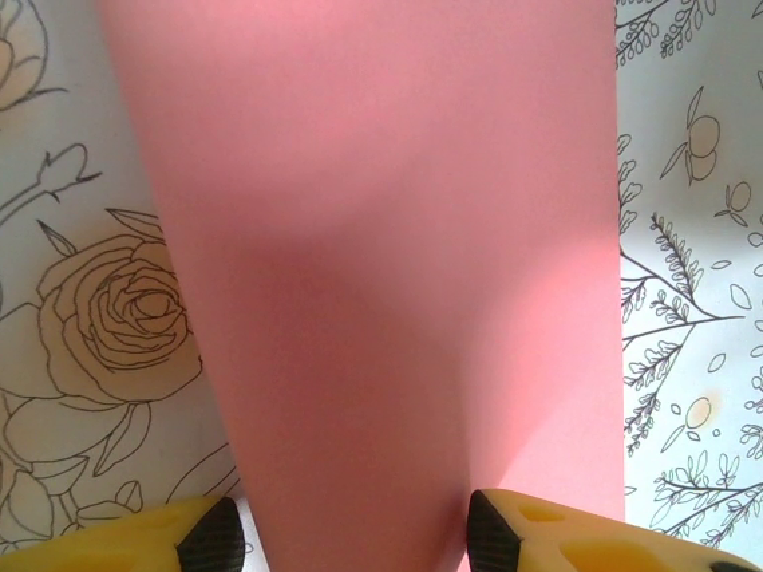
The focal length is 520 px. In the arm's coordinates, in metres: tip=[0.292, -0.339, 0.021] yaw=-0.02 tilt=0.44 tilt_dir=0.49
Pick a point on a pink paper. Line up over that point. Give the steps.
Pink paper: pixel (383, 180)
Where the gripper would land: (349, 513)
Error right in the picture ≈ 0.006 m
Error up in the picture ≈ 0.057 m
Picture right, in the arm's axes = (cos(yaw), sin(yaw)) = (cos(-0.02), sin(-0.02)) = (1.000, -0.020)
Picture up, in the arm's axes = (-sin(yaw), cos(yaw)) = (0.020, 1.000)
Move = error right × picture right + error up × picture up = 0.006 × (1.000, -0.020) + 0.057 × (0.020, 1.000) = (0.007, 0.057) m
New position = tip + move = (0.292, -0.339) + (0.007, 0.057) = (0.299, -0.282) m
Distance to move = √(0.007² + 0.057²) = 0.057 m
Lined up already (within 0.02 m)? 0.057 ≥ 0.02, so no
